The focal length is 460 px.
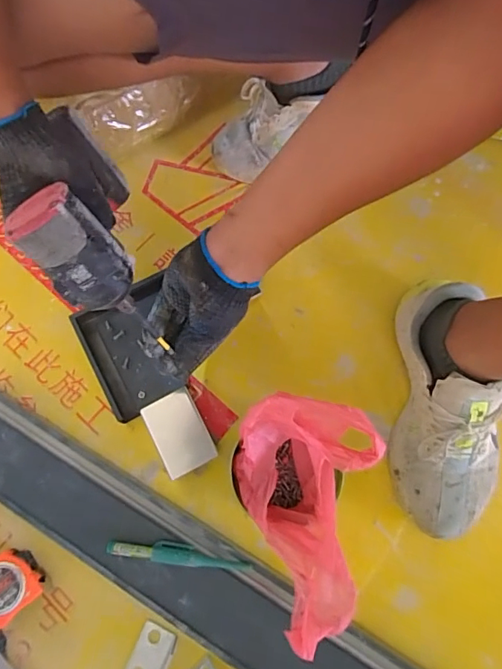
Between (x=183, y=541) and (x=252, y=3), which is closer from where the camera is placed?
(x=252, y=3)

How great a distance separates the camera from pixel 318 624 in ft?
1.301

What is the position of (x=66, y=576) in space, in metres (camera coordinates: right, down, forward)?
(-0.206, 0.269, 0.525)

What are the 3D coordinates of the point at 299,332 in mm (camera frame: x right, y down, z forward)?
(64, -3, 617)

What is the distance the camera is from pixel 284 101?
55.8 cm

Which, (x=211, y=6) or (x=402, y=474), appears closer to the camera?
(x=211, y=6)

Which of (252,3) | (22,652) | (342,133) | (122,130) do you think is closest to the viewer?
(342,133)

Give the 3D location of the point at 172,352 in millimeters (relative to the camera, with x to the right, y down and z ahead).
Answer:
(-83, 18, 484)

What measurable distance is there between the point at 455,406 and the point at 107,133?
55.3 centimetres

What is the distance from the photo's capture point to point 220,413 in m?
0.579

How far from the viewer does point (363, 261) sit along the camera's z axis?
639mm

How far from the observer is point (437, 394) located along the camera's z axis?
48.5 centimetres

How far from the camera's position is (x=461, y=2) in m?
0.249

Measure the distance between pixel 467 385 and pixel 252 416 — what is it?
209 mm

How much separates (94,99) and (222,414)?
0.440m

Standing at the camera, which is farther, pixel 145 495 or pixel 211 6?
pixel 145 495

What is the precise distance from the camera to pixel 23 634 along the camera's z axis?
19.63 inches

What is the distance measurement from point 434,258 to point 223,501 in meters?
0.421

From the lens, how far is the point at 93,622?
51.1 centimetres

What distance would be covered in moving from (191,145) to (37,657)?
667mm

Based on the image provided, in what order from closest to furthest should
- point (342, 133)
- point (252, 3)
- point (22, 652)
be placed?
point (342, 133)
point (252, 3)
point (22, 652)

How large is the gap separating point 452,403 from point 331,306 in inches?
7.97

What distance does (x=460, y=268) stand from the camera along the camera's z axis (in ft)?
2.090
